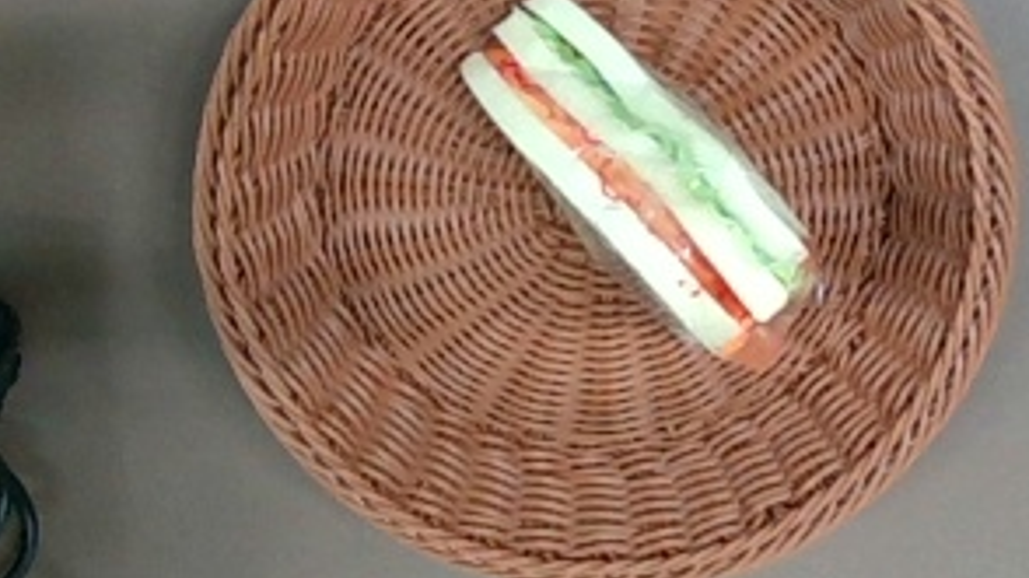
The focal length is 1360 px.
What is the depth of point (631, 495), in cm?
53.8
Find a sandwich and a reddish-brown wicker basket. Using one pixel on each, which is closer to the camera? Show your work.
Sandwich: at (645, 173), depth ≈ 43.8 cm
Reddish-brown wicker basket: at (348, 313), depth ≈ 53.7 cm
Depths: 43.8 < 53.7
Closer to the camera: sandwich
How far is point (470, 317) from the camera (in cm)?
53.7
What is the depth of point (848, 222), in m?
0.53
